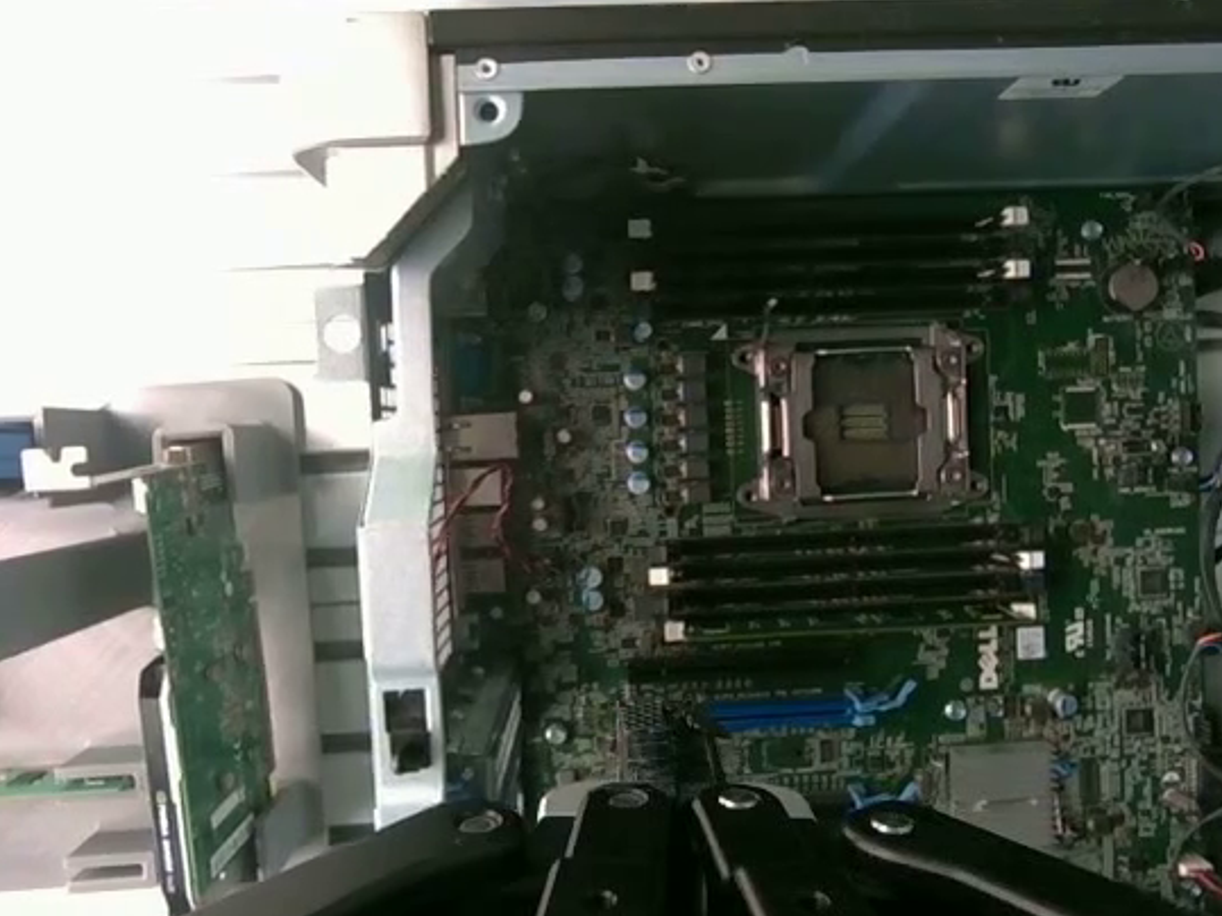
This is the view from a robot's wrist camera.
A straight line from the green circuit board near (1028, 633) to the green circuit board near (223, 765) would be 318 millimetres long.
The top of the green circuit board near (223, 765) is 81 millimetres above the table.
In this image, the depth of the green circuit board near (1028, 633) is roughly 367 millimetres.
